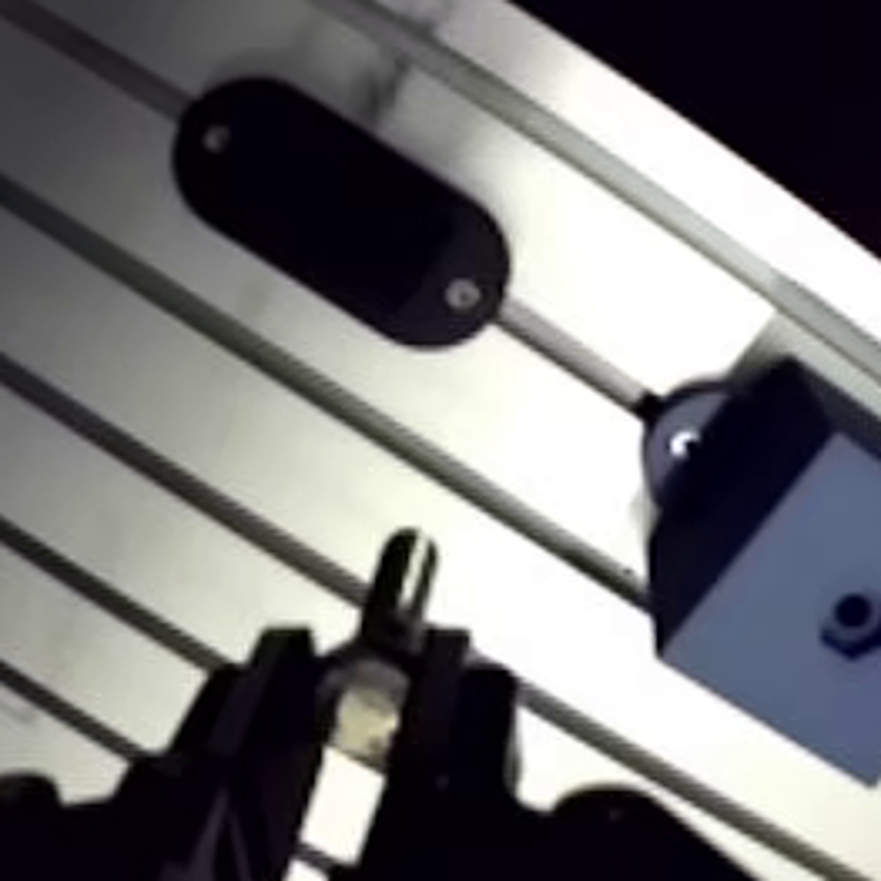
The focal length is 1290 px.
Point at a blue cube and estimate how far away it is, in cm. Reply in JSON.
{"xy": [842, 574], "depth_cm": 31.5}
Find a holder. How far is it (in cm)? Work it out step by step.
Pixel: (343, 202)
Endpoints: (298, 279), (384, 143)
Size in pixels = √((384 - 298)² + (279 - 143)²) = 161 px
Physical size ≈ 4.4 cm
Depth = focal length · physical size / size in pixels = 1290 · 4.4 / 161 = 35.3 cm
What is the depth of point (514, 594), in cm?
39.6
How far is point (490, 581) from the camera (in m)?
0.393
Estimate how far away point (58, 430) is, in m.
0.372
